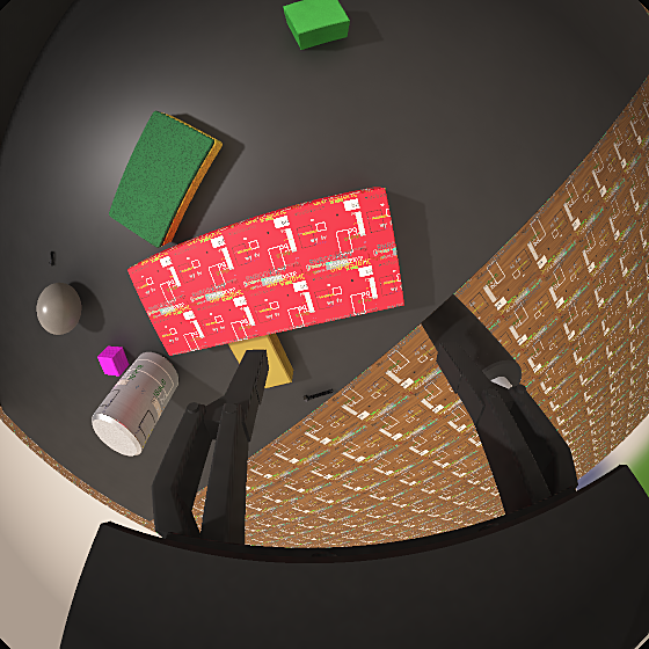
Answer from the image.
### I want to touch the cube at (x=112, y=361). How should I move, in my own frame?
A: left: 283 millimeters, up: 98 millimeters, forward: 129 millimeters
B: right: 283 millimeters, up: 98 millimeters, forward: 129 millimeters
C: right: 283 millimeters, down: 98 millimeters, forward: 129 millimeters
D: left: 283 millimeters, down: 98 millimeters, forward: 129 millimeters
D: left: 283 millimeters, down: 98 millimeters, forward: 129 millimeters

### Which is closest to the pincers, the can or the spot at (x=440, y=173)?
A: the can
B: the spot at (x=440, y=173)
B: the spot at (x=440, y=173)

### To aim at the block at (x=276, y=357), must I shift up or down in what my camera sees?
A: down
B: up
A: down

